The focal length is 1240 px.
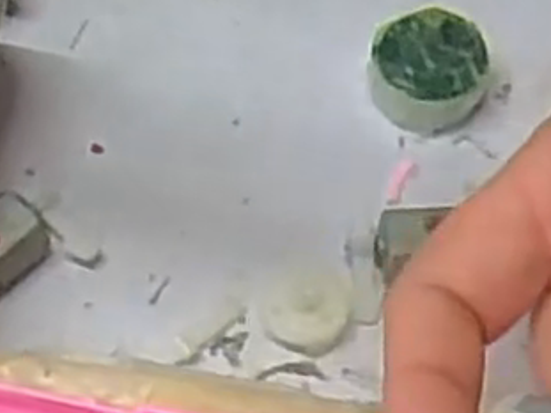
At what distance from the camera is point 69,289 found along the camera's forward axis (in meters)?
0.326

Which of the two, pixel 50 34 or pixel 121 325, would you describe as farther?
pixel 50 34

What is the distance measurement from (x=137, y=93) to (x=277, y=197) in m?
0.052

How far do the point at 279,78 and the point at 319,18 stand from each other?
0.085 feet

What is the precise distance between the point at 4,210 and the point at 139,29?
0.258 feet

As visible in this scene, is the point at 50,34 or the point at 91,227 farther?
the point at 50,34

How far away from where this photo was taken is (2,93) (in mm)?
355

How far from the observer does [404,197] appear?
0.350 meters

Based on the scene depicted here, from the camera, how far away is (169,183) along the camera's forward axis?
345 millimetres

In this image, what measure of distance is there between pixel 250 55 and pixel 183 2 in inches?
1.13

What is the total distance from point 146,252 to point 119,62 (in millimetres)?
63

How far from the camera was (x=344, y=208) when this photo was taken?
34.6 centimetres

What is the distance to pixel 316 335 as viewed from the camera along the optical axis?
319mm

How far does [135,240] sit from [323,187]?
55 mm

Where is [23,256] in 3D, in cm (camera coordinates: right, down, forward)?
(-6.5, 1.3, 31.9)

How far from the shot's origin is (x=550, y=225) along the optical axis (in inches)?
9.09

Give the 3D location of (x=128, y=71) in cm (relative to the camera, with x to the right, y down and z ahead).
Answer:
(-4.3, -4.0, 36.1)

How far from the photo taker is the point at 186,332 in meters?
0.321

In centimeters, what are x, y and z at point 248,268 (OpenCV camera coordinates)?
(-0.7, 1.7, 33.2)

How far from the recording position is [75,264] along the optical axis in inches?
12.92
